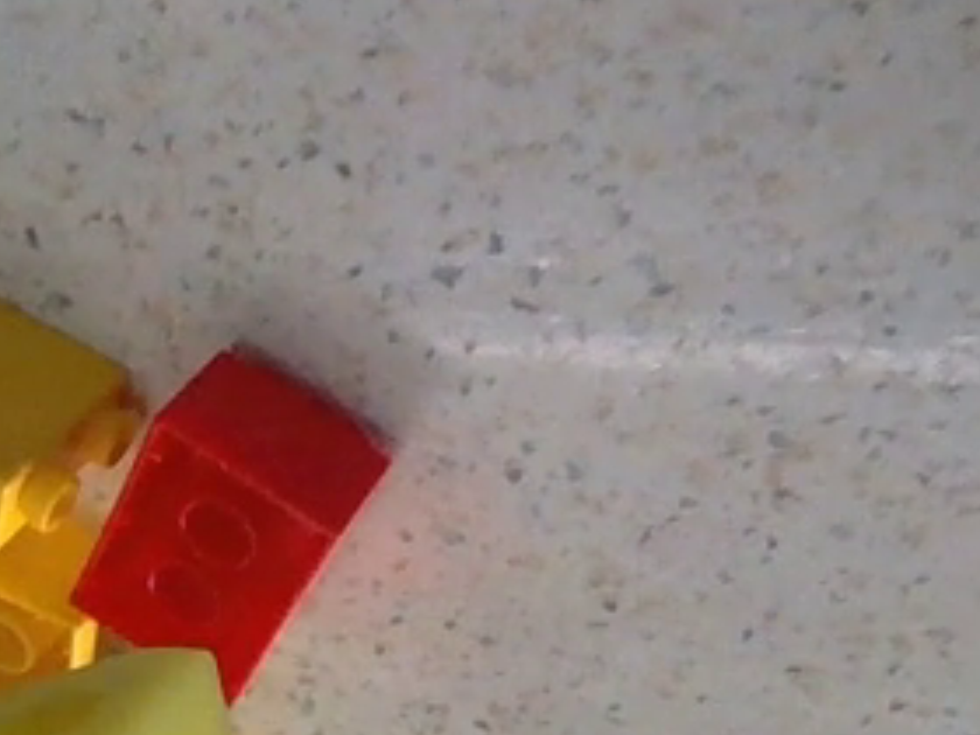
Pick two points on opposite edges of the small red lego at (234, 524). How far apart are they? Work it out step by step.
Real size ≈ 3.0 cm
Endpoints: (139, 461), (311, 575)
Apparent size = √((311 − 139)² + (575 − 461)²) = 206 px
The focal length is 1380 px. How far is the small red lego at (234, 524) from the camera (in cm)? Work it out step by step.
Distance from the camera = focal length × real size / apparent size = 1380 × 3.0 / 206 = 20.1 cm
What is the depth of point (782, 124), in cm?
17.4
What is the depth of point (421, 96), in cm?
18.7
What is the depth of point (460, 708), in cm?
23.8
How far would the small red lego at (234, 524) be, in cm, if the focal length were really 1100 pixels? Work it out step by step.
Distance from the camera = focal length × real size / apparent size = 1100 × 3.0 / 206 = 16.0 cm
